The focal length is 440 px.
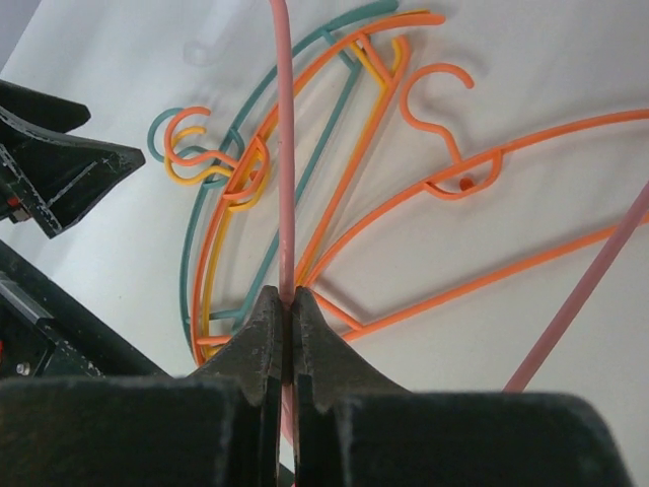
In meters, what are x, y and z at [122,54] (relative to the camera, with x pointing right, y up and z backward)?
(-0.245, 0.228, -0.508)

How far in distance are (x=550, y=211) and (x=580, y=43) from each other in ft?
0.46

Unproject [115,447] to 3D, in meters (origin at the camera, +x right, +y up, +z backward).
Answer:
(-0.015, -0.014, -0.030)

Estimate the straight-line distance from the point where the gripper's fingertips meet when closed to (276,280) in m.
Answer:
0.24

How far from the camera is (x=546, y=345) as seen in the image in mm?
317

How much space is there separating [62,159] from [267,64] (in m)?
0.25

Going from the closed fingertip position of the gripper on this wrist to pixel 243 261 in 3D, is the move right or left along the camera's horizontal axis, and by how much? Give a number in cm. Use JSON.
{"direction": "left", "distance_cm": 6.3}

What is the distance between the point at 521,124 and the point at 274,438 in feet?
1.21

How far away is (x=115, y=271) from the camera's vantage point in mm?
447

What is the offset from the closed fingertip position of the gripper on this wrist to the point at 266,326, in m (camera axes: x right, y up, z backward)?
(-0.002, -0.003, 0.046)

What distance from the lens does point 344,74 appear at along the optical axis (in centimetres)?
41.3

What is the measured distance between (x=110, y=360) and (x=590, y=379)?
1.376 ft

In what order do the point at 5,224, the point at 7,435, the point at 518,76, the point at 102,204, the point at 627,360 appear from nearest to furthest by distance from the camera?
the point at 7,435 → the point at 627,360 → the point at 518,76 → the point at 102,204 → the point at 5,224

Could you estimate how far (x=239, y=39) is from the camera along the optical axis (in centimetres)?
45.9

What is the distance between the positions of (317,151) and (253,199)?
7.4cm

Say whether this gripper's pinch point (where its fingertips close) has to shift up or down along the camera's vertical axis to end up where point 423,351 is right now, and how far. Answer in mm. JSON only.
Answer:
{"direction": "down", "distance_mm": 67}

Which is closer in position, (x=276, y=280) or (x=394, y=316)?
(x=394, y=316)

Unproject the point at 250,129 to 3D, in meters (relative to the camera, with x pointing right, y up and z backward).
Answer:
(-0.074, 0.114, -0.432)

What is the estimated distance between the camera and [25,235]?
49.7 cm

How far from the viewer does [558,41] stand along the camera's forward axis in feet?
1.20

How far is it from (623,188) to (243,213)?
30.5 centimetres

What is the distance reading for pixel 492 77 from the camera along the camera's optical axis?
37.3 centimetres

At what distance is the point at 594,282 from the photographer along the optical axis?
12.49 inches

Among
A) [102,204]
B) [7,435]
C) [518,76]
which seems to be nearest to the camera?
[7,435]

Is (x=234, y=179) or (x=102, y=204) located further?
(x=102, y=204)

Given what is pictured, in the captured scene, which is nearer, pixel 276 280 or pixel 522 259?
pixel 522 259

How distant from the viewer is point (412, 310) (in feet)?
1.14
